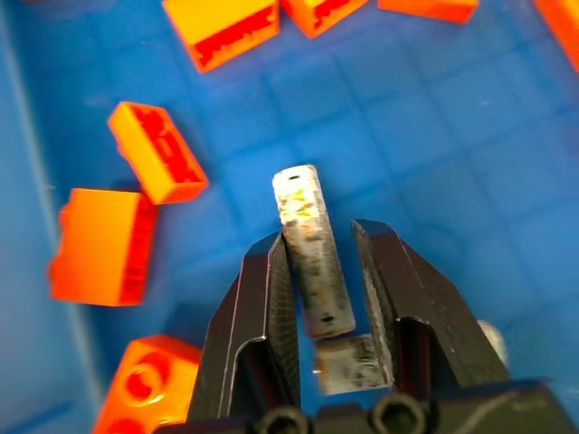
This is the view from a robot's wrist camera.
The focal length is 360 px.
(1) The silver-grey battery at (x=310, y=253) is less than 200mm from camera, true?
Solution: Yes
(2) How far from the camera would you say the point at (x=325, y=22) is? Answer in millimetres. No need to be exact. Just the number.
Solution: 121
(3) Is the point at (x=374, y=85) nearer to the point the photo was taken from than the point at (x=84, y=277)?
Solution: No
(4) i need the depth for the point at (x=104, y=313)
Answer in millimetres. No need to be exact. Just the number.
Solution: 106
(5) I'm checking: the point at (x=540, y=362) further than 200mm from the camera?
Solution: No
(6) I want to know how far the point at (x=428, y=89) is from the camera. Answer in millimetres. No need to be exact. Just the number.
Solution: 119
